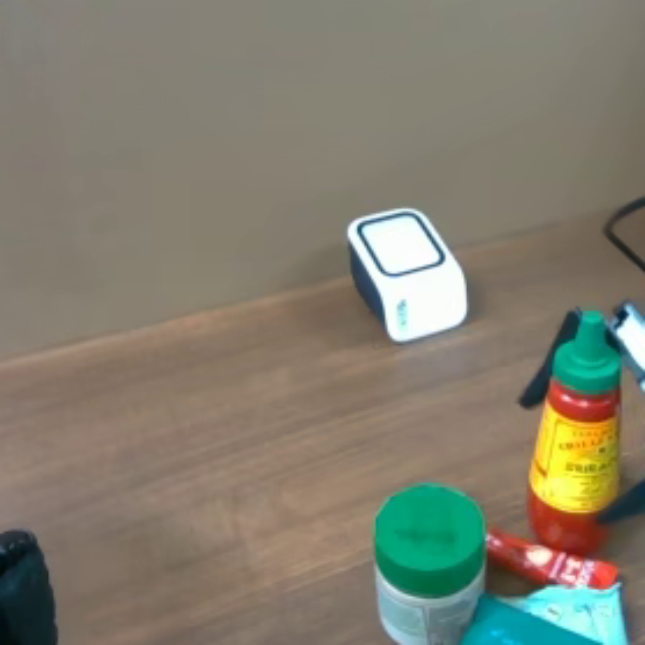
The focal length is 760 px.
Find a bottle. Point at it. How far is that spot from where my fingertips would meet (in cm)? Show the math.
Where the fingertips would meet: pixel (407, 570), depth: about 9.5 cm
Bottle: pixel (576, 460), depth: about 47.7 cm
Forward = object depth - fingertip depth = 47.7 - 9.5 = 38.2 cm
Right of the fingertips: about 10.3 cm
Down from the fingertips: about 6.5 cm
Straight-line distance = sqrt(forward^2 + right^2 + down^2) = sqrt(38.2^2 + 10.3^2 + 6.5^2) = 40.1 cm
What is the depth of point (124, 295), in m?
0.76
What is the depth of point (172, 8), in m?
0.65
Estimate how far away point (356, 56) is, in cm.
74.3
